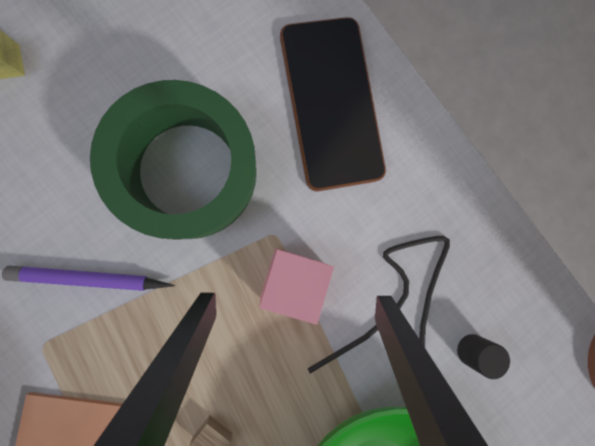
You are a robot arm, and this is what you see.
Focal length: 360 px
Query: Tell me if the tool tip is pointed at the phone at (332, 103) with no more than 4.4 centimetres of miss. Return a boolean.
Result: false
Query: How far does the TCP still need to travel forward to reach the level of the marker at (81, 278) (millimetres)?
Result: roughly 109 millimetres
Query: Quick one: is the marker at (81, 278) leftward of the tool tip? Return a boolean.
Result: true
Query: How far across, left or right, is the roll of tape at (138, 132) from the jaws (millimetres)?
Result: left by 115 millimetres
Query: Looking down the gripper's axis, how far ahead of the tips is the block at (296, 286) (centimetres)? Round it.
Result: roughly 9 centimetres
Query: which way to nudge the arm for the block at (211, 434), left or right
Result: left
